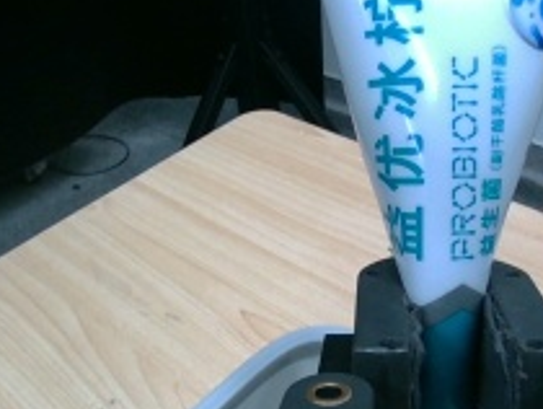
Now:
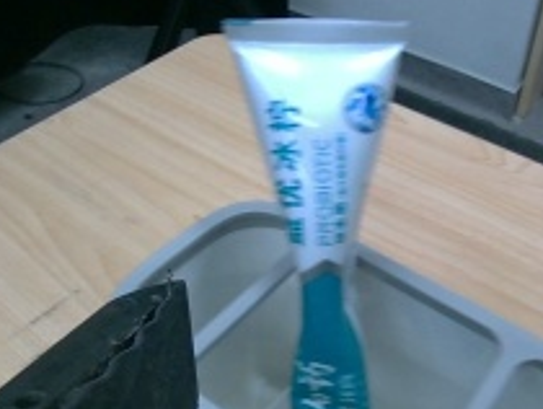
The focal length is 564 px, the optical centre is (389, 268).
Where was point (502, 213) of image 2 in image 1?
out of view
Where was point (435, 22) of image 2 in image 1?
hidden
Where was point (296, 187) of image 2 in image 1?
moved
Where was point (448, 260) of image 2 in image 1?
hidden
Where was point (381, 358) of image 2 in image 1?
out of view
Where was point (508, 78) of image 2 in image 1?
out of view
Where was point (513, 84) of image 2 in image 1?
out of view
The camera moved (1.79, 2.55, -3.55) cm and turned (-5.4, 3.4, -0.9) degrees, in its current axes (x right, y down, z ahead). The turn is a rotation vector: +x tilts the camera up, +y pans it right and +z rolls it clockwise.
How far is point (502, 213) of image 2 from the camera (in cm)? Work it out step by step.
Same point in image 1: out of view, so can't triangulate
Estimated depth ≈ 37.6 cm
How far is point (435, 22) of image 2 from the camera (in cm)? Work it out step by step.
Same point in image 1: hidden, so can't triangulate
Estimated depth ≈ 144.0 cm
